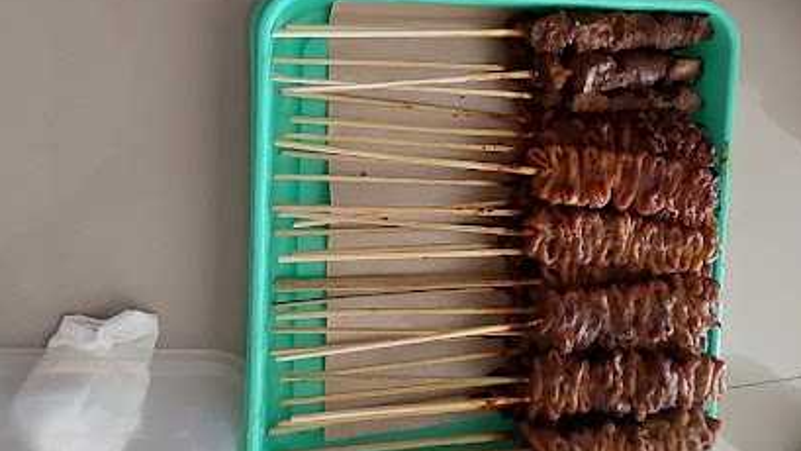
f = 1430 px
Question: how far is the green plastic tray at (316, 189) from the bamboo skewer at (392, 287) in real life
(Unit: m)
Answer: ~0.058 metres.

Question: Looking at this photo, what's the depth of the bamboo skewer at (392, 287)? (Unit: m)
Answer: ~0.659 metres.

